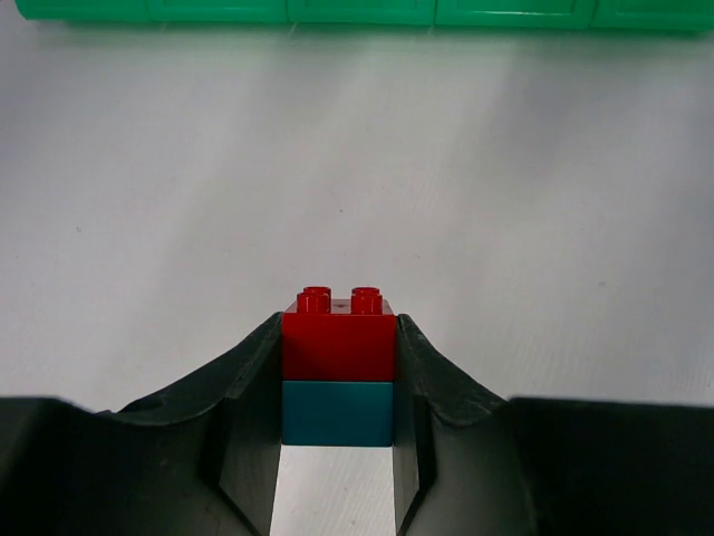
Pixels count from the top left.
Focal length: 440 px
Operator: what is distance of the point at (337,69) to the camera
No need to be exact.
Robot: 37 centimetres
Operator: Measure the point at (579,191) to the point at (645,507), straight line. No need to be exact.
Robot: 34 centimetres
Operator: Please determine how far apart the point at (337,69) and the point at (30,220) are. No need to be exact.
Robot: 28 centimetres
